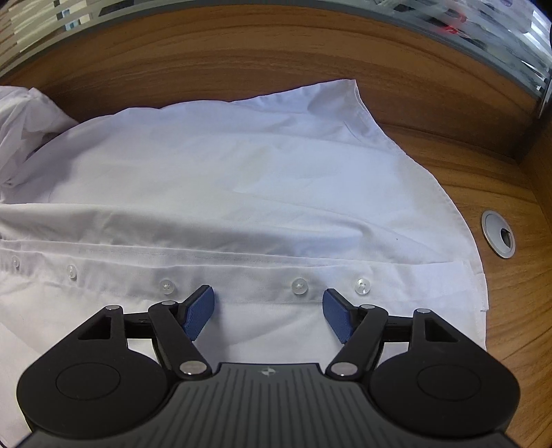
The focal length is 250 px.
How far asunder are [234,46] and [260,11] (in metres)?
0.05

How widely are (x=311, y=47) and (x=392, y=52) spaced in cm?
9.2

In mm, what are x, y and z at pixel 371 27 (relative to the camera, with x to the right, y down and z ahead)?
(106, -214, 188)

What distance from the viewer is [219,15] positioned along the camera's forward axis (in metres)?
0.19

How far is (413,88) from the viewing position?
23.6 cm

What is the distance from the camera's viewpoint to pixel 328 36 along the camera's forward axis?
0.675 feet

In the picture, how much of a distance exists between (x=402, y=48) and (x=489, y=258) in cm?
23.3

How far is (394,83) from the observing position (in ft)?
0.78

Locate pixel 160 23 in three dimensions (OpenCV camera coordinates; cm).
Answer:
(-12.3, -23.5, 19.7)

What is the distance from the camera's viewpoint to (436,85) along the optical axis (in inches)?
8.82

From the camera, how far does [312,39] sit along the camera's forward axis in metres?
0.21

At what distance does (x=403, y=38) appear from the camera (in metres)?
0.19

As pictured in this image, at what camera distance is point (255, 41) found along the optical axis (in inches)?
8.59

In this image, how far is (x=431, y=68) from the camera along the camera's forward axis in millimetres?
208

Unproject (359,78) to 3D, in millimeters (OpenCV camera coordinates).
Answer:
(102, -174, 241)
